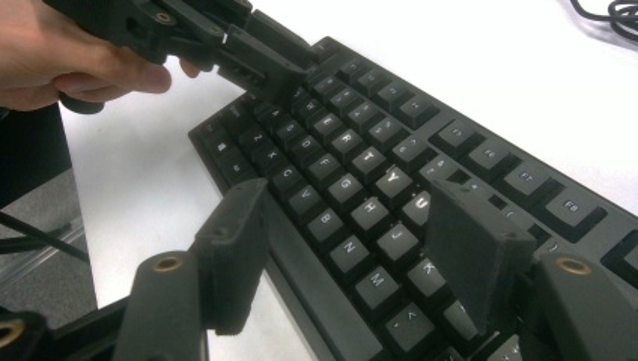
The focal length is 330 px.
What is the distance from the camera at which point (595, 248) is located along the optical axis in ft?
0.39

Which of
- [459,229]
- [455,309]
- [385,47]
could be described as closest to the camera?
[459,229]

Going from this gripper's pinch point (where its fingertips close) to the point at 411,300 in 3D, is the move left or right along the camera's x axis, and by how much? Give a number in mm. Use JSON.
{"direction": "right", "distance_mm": 28}

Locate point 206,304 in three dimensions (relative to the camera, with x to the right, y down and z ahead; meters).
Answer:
(-0.024, 0.026, 0.069)

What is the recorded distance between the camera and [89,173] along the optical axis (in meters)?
0.26

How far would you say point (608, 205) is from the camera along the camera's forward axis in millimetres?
125

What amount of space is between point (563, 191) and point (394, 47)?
0.532ft

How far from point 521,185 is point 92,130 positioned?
12.96 inches

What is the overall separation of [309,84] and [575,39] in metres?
0.17

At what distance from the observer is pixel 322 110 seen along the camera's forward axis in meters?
0.20

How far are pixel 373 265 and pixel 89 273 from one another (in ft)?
3.94

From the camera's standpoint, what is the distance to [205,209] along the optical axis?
0.20 meters

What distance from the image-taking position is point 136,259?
0.647 ft

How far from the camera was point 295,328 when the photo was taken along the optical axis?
0.15 m

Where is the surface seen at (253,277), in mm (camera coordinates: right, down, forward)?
(-16, 24, 83)

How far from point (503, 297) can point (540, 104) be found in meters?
0.16

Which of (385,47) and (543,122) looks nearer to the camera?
(543,122)

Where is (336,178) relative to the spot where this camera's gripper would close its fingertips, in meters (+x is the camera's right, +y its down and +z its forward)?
(0.001, -0.010, 0.058)

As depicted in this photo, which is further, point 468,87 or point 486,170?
point 468,87

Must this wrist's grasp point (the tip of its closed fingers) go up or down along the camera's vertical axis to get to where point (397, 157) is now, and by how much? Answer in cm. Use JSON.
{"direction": "up", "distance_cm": 2.0}

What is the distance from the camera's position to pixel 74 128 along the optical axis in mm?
299

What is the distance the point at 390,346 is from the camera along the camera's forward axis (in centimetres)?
12.1

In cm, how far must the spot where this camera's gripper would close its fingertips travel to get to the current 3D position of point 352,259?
3.8

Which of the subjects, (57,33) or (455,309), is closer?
(455,309)

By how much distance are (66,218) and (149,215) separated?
124.7 cm

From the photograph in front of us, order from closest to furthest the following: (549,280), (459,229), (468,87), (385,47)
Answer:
(549,280) < (459,229) < (468,87) < (385,47)

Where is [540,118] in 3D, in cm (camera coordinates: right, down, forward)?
(12.3, -3.5, 17.9)
